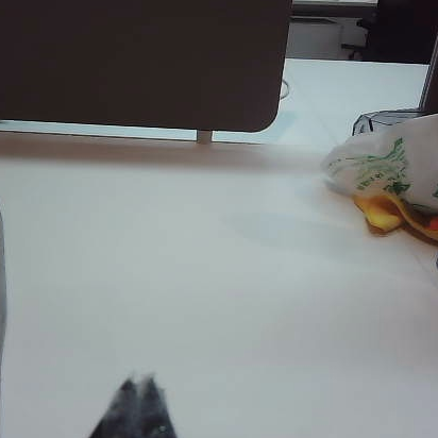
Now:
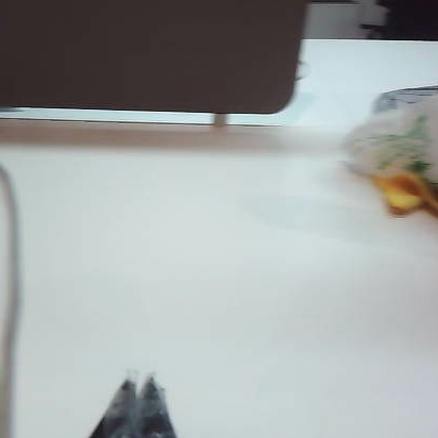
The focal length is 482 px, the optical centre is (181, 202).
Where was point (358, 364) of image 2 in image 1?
[342, 381]
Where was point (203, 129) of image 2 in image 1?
[188, 145]
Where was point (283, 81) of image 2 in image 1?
[266, 100]
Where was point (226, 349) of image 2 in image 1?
[213, 366]
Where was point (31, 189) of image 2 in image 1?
[16, 203]
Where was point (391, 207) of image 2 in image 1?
[372, 227]
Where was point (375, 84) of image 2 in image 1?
[354, 105]
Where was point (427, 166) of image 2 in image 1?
[405, 187]
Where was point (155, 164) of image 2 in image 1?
[141, 179]
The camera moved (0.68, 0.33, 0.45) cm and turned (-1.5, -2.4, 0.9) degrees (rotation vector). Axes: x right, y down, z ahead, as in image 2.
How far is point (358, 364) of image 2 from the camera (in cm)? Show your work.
Match in image 1: (342, 381)
Lens distortion: small
Corrected for the turn = (342, 381) rotated by (1.5, 2.4, -0.9) degrees = (366, 367)
Disparity in x = 366 - 358 = 8 px, too small to triangulate
Depth by eye ≈ 30.5 cm
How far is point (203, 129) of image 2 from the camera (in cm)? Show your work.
Match in image 1: (188, 145)
Lens distortion: small
Corrected for the turn = (188, 145) rotated by (1.5, 2.4, -0.9) degrees = (207, 132)
Disparity in x = 207 - 203 = 4 px, too small to triangulate
Depth by eye ≈ 68.9 cm
